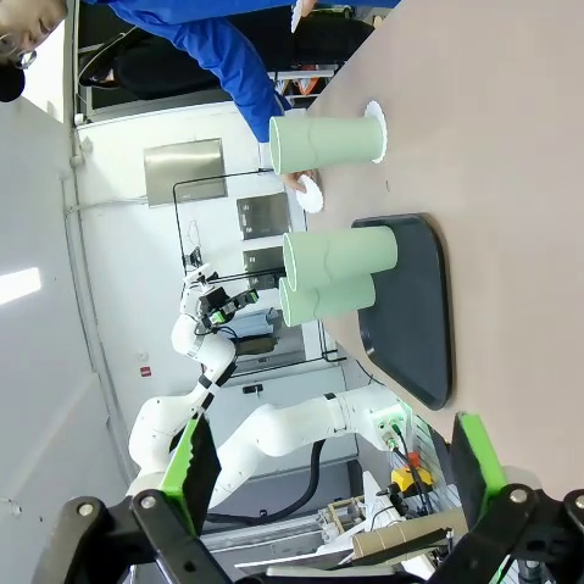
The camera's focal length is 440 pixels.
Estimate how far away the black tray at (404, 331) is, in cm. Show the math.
Real size ≈ 26.5 cm
Edges: (395, 216), (411, 393)
Size in pixels = sqrt((411 - 395)^2 + (393 - 216)^2) = 178 px
Depth = focal length * real size / size in pixels = 440 * 26.5 / 178 = 65.5 cm
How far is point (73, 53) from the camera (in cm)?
340.3
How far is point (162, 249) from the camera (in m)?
4.087
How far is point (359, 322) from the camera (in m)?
0.906
